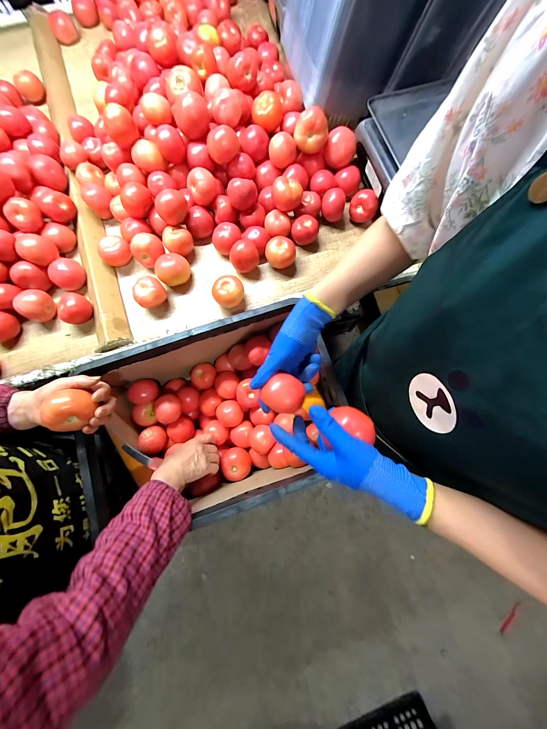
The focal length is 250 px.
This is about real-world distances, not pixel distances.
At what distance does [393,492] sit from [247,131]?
73.5cm

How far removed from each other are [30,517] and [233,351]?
397 millimetres

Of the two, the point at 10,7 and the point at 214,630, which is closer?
the point at 10,7

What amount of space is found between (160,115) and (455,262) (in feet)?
2.238

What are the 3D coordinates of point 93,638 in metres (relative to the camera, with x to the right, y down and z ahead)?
(-0.177, 0.269, 0.243)

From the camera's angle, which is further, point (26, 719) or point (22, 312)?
point (22, 312)

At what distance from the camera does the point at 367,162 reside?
0.561 metres

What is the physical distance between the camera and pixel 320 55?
0.515 metres

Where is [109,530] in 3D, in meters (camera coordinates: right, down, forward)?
(-0.222, 0.226, 0.335)

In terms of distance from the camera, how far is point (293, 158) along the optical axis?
54.8cm

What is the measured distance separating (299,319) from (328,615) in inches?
51.30

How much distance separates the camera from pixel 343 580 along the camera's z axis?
3.472ft

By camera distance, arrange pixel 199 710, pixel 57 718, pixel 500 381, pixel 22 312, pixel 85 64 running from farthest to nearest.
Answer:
pixel 199 710 → pixel 85 64 → pixel 22 312 → pixel 57 718 → pixel 500 381

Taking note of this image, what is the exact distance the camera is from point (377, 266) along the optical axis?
0.336 meters

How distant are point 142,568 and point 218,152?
2.391ft

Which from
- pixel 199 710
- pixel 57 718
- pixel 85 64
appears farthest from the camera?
pixel 199 710

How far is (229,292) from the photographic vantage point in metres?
0.512

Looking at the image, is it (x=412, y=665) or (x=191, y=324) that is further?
(x=412, y=665)

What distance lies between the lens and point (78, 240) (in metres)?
0.581

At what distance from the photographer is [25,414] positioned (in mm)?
369

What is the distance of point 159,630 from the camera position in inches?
39.42

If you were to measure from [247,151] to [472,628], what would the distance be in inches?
71.85

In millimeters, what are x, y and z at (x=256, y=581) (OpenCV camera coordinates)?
(-73, 921, 1050)
